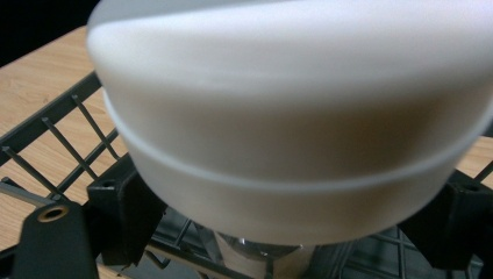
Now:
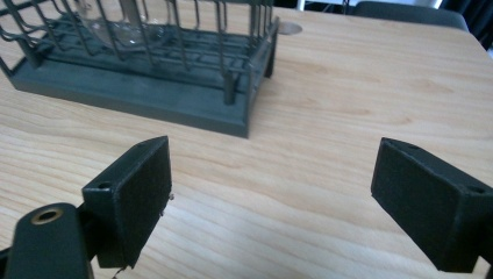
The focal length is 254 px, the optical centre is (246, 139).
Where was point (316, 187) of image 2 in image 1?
out of view
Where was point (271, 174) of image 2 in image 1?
out of view
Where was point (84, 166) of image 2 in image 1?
out of view
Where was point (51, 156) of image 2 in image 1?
out of view
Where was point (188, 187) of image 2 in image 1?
out of view
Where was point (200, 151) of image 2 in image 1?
out of view
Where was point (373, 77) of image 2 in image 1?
out of view
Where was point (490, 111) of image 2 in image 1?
out of view
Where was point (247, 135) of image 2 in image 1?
out of view
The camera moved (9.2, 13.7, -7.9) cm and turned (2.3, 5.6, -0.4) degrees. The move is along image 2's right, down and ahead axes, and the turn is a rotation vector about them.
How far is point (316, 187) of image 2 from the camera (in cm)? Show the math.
In image 1: out of view, so can't triangulate
Depth ≈ 16.2 cm
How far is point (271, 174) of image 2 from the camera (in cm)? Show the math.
In image 1: out of view, so can't triangulate
Depth ≈ 16.9 cm
